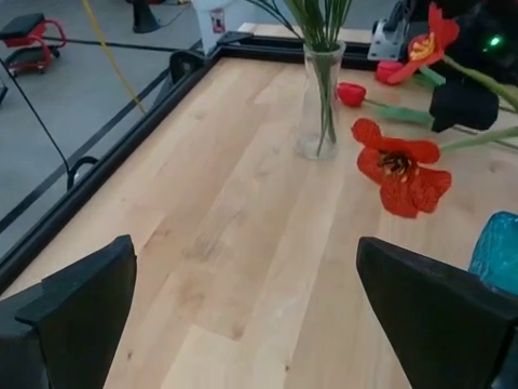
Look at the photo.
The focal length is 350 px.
jaw alignment to the large red blossom at 430,44: Right 23.1cm, up 8.5cm.
the large red blossom at 430,44 depth along approach from the jaw tips: 33.1cm.
the blue vase approach-axis distance ahead of gripper: 12.0cm.
